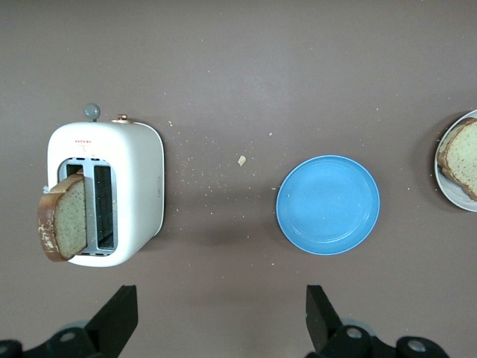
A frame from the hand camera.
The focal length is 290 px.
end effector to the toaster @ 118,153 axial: 26 cm.
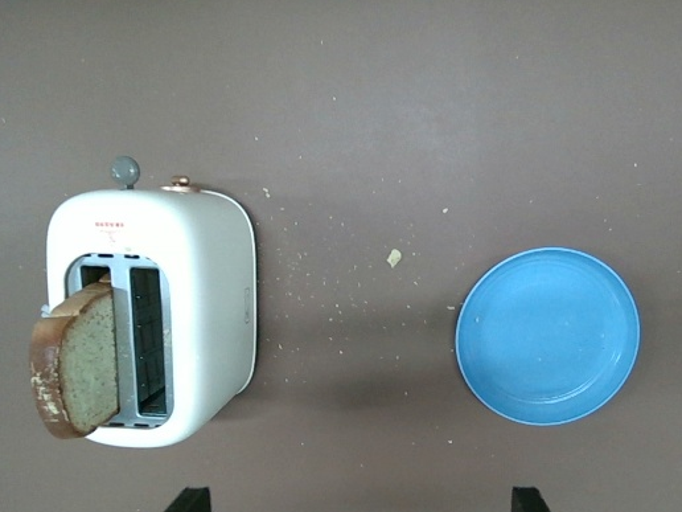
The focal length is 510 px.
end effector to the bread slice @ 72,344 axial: 21 cm.
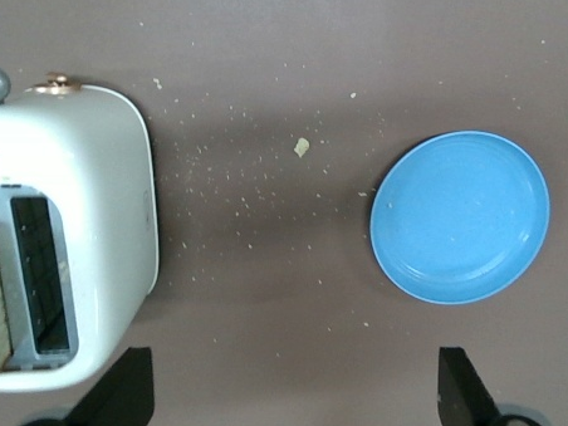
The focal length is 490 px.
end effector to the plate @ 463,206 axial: 38 cm.
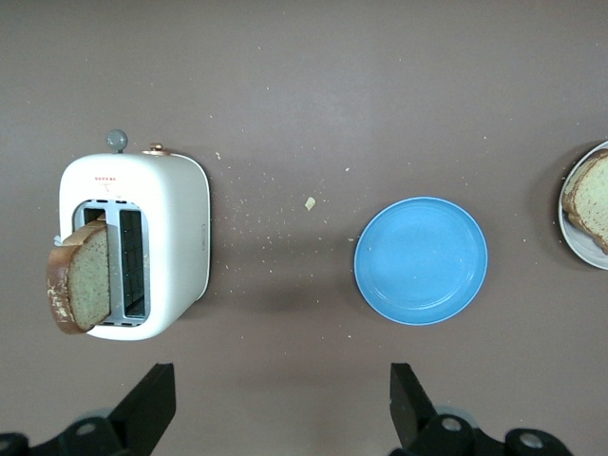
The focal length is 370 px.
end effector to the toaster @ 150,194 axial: 25 cm.
